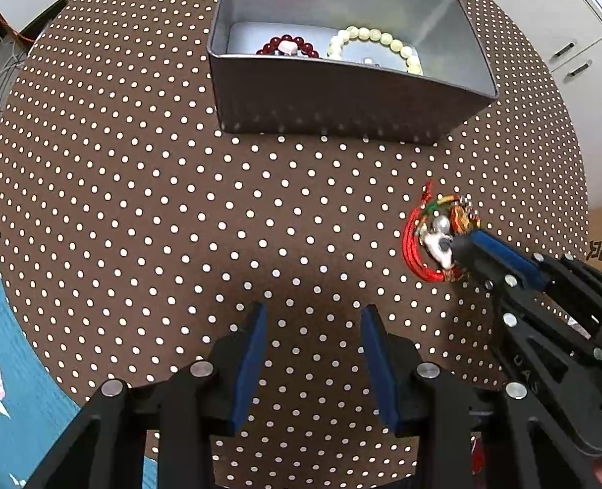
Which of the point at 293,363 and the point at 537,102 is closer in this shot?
the point at 293,363

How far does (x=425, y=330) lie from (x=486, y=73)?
0.615ft

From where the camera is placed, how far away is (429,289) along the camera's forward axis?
0.201m

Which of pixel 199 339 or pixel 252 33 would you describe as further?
pixel 252 33

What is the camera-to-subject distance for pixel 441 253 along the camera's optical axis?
7.74 inches

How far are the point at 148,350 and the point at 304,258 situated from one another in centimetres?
11.7

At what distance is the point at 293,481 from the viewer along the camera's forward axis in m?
0.170

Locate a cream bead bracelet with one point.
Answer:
(374, 42)

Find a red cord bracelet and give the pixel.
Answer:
[417,234]

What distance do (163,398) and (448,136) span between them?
0.253 meters

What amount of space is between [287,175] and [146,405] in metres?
0.158

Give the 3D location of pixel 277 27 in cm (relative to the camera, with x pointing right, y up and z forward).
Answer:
(-2.2, 18.2, 21.0)

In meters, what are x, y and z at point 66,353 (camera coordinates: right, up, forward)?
(-0.165, -0.077, 0.158)

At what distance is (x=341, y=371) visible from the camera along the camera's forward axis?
0.606 feet

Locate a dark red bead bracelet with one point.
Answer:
(287,46)

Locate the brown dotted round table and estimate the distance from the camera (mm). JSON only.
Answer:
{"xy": [141, 190], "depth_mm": 179}

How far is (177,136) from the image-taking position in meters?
0.186

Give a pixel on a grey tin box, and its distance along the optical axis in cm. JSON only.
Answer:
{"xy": [340, 105], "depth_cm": 16.9}

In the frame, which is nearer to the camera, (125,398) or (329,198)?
(125,398)

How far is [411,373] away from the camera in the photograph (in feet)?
0.249

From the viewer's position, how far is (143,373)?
0.547ft

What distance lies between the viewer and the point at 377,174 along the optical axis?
0.669ft
